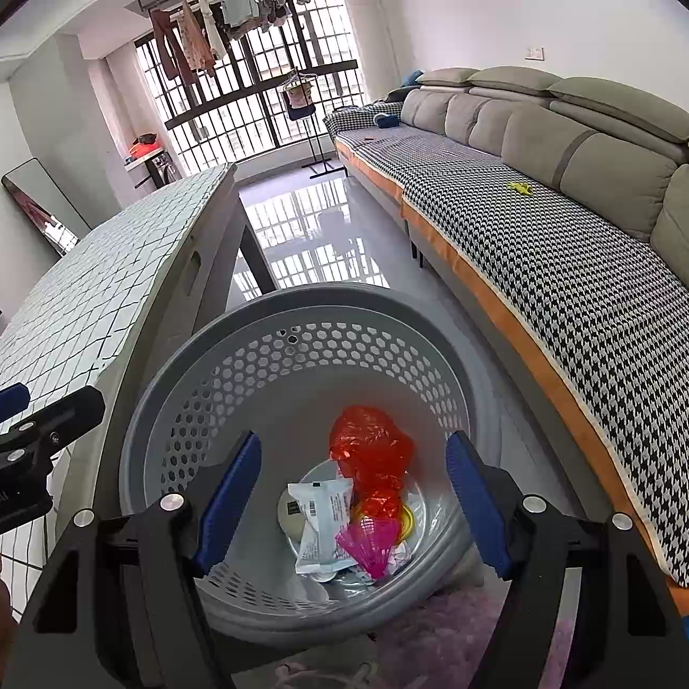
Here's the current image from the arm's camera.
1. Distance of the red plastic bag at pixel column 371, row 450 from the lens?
Close to 30.3 cm.
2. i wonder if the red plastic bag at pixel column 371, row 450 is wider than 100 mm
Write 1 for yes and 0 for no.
0
